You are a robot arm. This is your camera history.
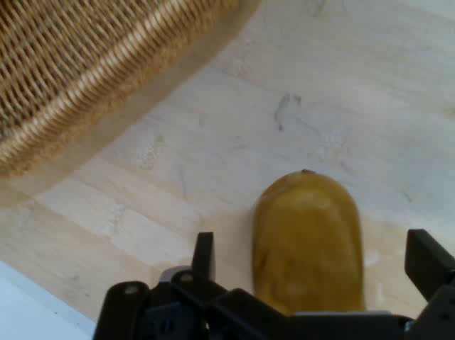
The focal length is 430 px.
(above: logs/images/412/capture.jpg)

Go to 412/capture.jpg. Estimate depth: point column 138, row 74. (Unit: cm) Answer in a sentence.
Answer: The distance from the camera to point column 138, row 74 is 21 cm.
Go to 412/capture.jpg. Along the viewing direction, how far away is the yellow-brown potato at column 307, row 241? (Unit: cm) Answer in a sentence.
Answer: The distance from the camera to the yellow-brown potato at column 307, row 241 comes out to 19 cm.
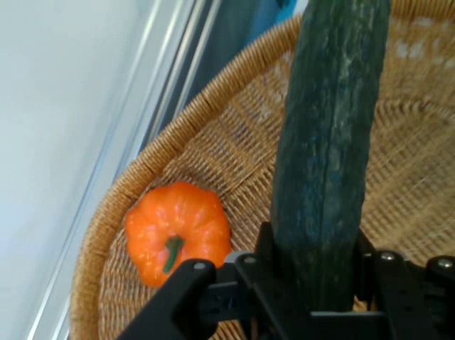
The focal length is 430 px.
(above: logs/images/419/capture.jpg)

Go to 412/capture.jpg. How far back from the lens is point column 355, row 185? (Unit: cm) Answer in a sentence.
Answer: Point column 355, row 185 has a depth from the camera of 23 cm.
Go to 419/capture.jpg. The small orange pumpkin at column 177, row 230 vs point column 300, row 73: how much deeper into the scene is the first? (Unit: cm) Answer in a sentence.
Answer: The extra depth of the small orange pumpkin at column 177, row 230 over point column 300, row 73 is 16 cm.
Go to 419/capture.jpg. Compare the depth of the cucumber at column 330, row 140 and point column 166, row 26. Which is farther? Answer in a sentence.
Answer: Between the cucumber at column 330, row 140 and point column 166, row 26, the more distant from the lens is point column 166, row 26.
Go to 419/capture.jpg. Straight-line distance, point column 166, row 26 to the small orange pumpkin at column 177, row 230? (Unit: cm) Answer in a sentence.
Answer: The actual distance between point column 166, row 26 and the small orange pumpkin at column 177, row 230 is close to 27 cm.
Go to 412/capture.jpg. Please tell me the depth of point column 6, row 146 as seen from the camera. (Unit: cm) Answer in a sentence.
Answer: From where the picture was taken, point column 6, row 146 is about 20 cm away.
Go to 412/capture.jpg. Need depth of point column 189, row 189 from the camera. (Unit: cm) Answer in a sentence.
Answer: Looking through the camera, point column 189, row 189 is about 25 cm away.
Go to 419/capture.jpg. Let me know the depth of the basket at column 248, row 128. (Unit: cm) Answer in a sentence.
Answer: The distance from the camera to the basket at column 248, row 128 is 34 cm.
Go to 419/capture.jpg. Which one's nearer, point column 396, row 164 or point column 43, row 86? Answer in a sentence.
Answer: Point column 396, row 164 and point column 43, row 86 differ in depth, and the closer of them is point column 396, row 164.
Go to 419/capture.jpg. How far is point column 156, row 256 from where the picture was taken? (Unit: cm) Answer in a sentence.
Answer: From the look of it, point column 156, row 256 is 31 cm from the camera.
